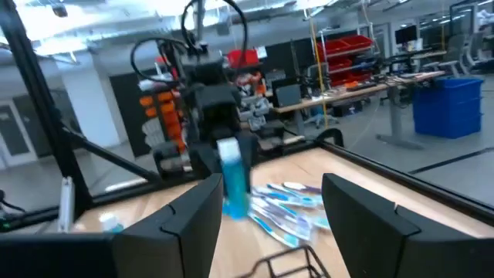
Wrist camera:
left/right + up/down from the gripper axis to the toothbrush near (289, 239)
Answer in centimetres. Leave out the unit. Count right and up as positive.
[5.3, -22.6]
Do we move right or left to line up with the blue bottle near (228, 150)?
left
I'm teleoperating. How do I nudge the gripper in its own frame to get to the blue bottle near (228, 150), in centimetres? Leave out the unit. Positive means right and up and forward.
[-3.3, -5.4, 16.5]
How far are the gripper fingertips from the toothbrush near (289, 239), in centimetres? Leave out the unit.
31.5
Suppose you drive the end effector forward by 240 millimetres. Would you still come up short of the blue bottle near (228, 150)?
No.
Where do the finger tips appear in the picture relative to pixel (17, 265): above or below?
Above.
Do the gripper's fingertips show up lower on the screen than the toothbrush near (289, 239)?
No.
